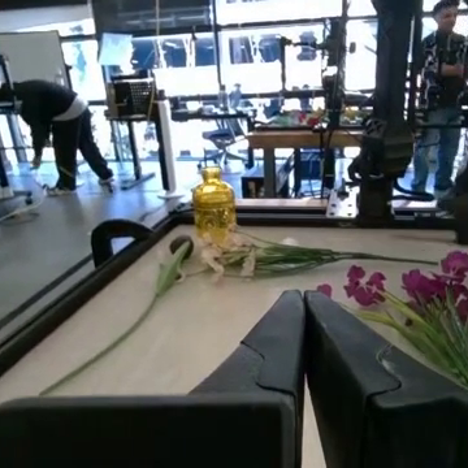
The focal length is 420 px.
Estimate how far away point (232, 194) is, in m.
0.668
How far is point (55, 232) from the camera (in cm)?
337.7
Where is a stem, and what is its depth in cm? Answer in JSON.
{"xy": [116, 343], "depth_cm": 43.0}
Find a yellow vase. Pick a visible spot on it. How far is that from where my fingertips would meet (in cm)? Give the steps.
Where the fingertips would meet: pixel (301, 311), depth ≈ 11.0 cm
Yellow vase: pixel (213, 195), depth ≈ 65.1 cm
Ahead = object depth - fingertip depth = 65.1 - 11.0 = 54.1 cm
Right of the fingertips ≈ -8.6 cm
Down from the fingertips ≈ -8.4 cm
Distance = √(ahead² + right² + down²) = √(54.1² + (-8.6)² + (-8.4)²) = 55.4 cm
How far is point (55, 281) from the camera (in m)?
2.519
